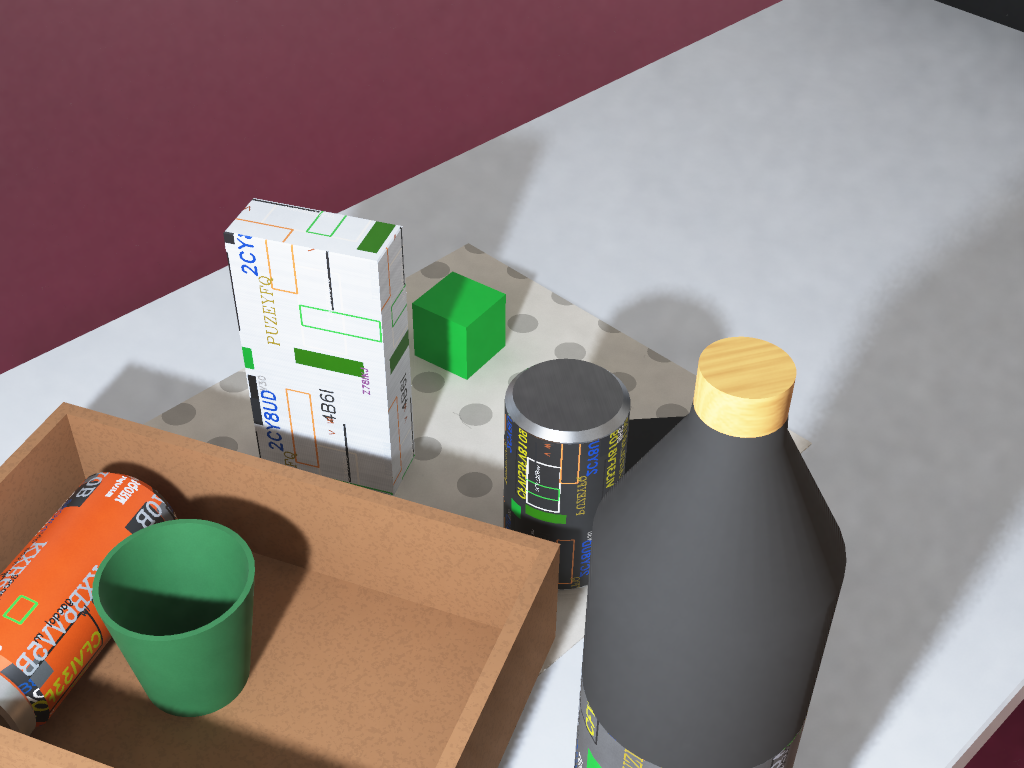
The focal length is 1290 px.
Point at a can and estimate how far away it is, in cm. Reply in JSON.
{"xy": [563, 455], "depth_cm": 65.5}
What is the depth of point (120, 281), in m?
2.340
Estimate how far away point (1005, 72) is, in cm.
121.7
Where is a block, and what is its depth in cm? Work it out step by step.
Position in the image: (459, 324)
Endpoints: (439, 366), (477, 282)
Span in the image = √((477 - 439)² + (366 - 282)²) = 92 px
Physical span ≈ 6.2 cm
Depth = focal length · physical span / span in the image = 1290 · 6.2 / 92 = 86.9 cm
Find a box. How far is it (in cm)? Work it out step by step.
Position in the image: (325, 341)
Endpoints: (242, 350), (408, 341)
Span in the image = √((408 - 242)² + (350 - 341)²) = 166 px
Physical span ≈ 9.6 cm
Depth = focal length · physical span / span in the image = 1290 · 9.6 / 166 = 74.6 cm
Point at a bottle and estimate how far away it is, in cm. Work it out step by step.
Position in the image: (710, 583)
Endpoints: (591, 547), (845, 566)
Span in the image = √((845 - 591)² + (566 - 547)²) = 255 px
Physical span ≈ 8.5 cm
Depth = focal length · physical span / span in the image = 1290 · 8.5 / 255 = 43.0 cm
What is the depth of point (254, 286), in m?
0.708
